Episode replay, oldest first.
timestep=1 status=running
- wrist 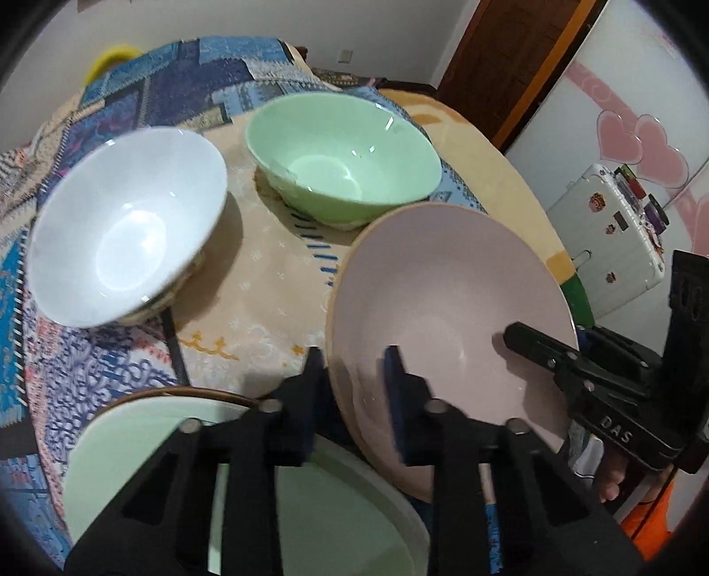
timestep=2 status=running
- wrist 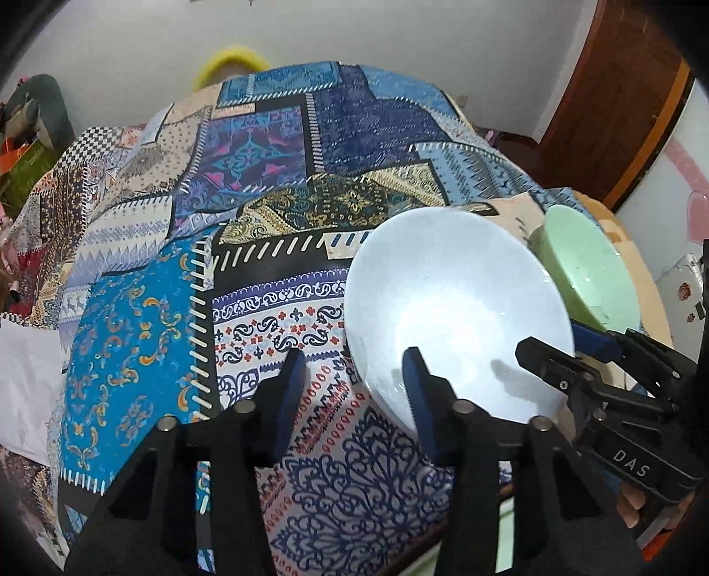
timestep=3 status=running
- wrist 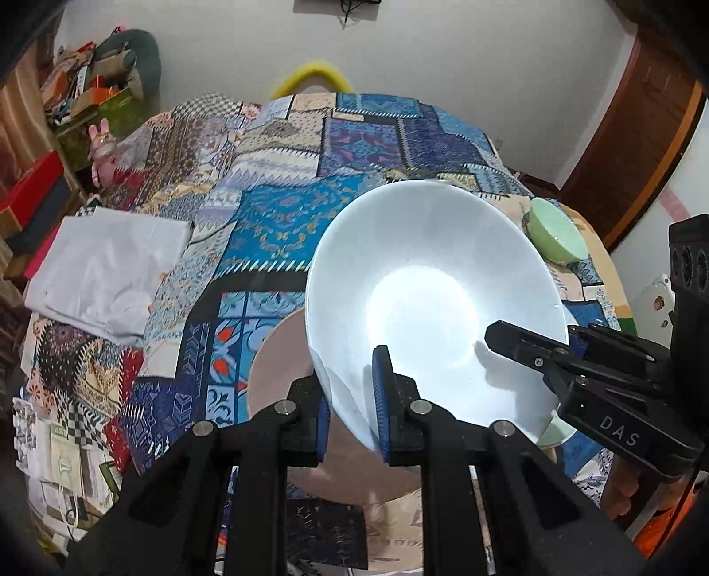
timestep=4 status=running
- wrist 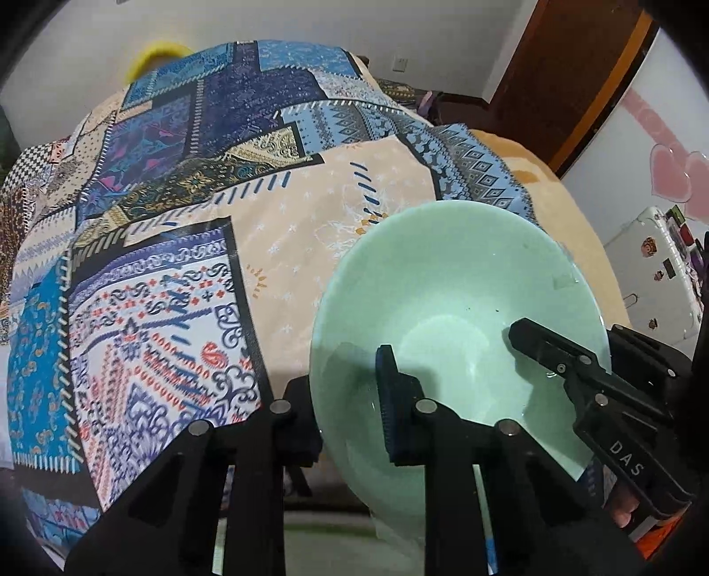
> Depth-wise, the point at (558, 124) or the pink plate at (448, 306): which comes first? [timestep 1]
the pink plate at (448, 306)
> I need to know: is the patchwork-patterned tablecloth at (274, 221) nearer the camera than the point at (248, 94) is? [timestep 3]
yes
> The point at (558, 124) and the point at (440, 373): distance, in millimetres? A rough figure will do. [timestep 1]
1155 mm
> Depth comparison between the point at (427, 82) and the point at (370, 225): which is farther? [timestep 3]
the point at (427, 82)
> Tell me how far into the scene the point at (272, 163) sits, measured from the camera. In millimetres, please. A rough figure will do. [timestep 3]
495 mm
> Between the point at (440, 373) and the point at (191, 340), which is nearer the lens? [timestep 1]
the point at (191, 340)
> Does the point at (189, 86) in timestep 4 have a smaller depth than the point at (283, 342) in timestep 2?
no
